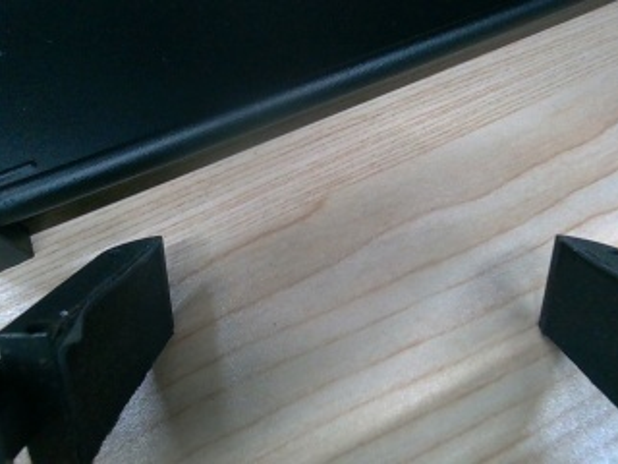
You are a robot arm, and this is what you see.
From this vantage point, how far off is the spot at (308,287)? I need it in centimetres. Answer: 10 cm
For the spot at (221,97) and the spot at (174,414), whose distance to the camera is larger? Answer: The spot at (221,97)
The spot at (112,33) and the spot at (532,412): which one is nearer to the camera? Answer: The spot at (532,412)
What's the z-distance of the spot at (236,281) from the camera? I need it in centimetres. Answer: 10 cm
Tell me the distance from the camera to the spot at (277,252). I need it in centimetres. Answer: 10 cm
The spot at (112,33) and the spot at (532,412): distance? I need it in centimetres. Answer: 14 cm
